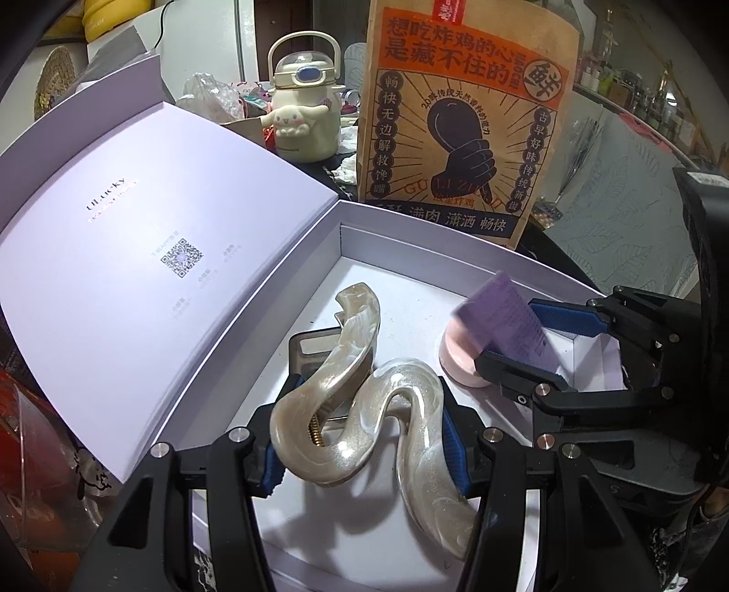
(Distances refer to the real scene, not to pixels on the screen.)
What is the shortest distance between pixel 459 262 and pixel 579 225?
640 mm

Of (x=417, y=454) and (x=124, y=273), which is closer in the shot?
(x=417, y=454)

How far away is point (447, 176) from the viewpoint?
0.186 meters

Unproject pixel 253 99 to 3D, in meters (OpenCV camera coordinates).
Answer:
(-0.242, -0.459, 0.451)

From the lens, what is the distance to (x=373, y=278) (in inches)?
8.65

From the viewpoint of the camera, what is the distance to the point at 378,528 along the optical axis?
11.6 cm

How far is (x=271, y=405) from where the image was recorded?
89 mm

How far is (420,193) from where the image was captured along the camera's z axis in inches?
7.82

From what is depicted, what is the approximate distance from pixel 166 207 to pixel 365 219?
0.452 feet

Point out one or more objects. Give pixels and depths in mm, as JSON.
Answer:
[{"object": "open lilac gift box", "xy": [460, 246], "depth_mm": 182}]

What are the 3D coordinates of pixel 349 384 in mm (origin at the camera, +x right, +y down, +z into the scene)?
(-5, 28, 100)

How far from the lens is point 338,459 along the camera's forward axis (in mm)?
79

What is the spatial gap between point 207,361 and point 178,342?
17 millimetres

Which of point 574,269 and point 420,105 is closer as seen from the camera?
point 420,105

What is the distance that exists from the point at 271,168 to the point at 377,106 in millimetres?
86

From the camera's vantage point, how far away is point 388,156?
17.7cm

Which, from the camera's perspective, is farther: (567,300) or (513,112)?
(567,300)

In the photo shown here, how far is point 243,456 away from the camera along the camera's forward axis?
0.068 metres
